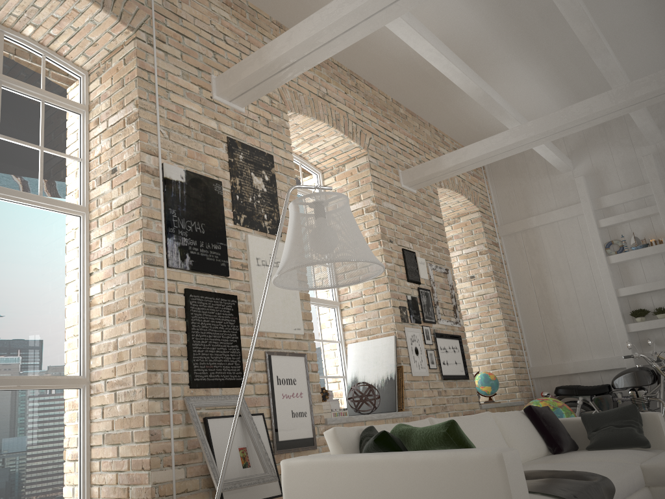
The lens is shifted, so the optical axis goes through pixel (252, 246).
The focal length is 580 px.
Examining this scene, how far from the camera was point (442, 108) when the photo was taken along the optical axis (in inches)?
314

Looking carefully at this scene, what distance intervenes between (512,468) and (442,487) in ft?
0.89

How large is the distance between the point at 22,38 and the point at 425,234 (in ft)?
16.5

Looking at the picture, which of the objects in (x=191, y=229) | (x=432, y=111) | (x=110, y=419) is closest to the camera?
(x=110, y=419)

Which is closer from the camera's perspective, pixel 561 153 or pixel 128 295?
pixel 128 295

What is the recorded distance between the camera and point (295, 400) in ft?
15.0

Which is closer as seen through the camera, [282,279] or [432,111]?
[282,279]

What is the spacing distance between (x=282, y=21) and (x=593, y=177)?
5.54m

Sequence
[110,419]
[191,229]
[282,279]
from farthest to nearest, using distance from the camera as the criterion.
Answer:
[191,229], [110,419], [282,279]

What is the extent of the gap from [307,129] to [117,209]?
2772 millimetres

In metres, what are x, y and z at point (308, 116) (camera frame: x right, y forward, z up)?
(0.57, 5.90, 1.32)

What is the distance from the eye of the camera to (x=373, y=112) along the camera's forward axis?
7060 mm

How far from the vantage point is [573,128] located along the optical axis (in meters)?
6.03

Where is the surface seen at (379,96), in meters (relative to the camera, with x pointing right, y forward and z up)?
(1.60, 7.31, 1.89)

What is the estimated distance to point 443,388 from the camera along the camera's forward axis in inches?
255

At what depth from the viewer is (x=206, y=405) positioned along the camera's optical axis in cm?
385

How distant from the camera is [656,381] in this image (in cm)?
731

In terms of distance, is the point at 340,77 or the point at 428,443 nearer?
the point at 428,443

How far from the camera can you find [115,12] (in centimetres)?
425

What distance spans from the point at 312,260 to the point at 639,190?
26.0 feet

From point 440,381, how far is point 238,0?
179 inches

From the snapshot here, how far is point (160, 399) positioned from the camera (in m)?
3.64

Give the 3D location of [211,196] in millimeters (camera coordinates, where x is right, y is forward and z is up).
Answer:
(-318, 4452, 384)
